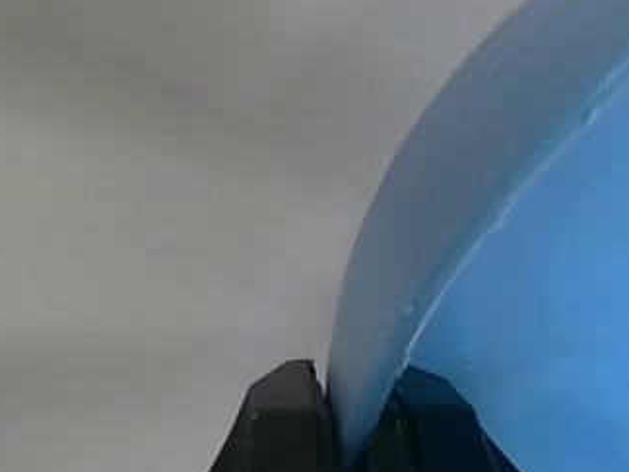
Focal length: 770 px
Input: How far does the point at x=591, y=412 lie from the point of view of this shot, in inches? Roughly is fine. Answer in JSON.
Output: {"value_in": 5}
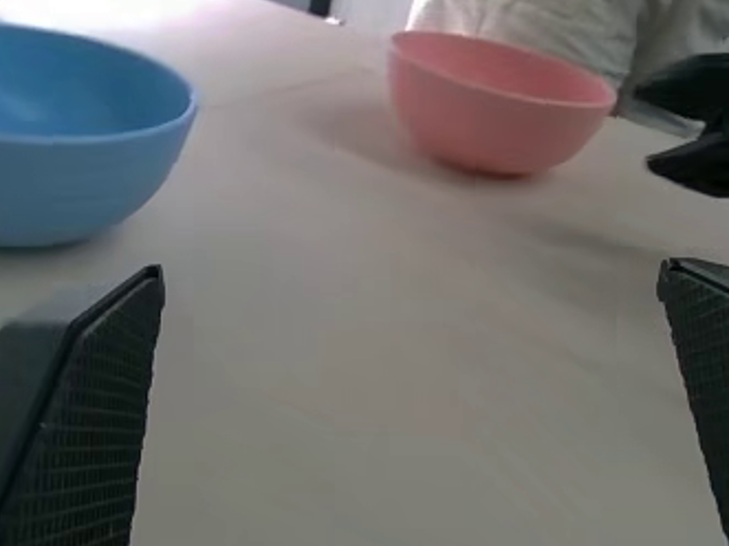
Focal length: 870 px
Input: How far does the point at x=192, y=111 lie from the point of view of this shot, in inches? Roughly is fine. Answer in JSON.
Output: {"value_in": 12}
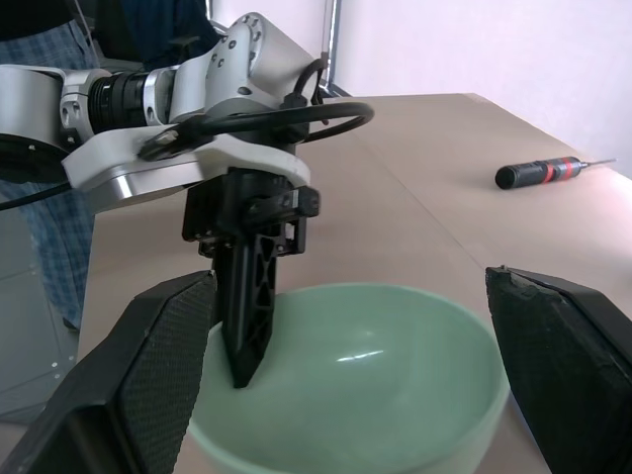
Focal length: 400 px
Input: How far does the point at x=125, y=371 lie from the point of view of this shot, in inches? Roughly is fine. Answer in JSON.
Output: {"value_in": 2}
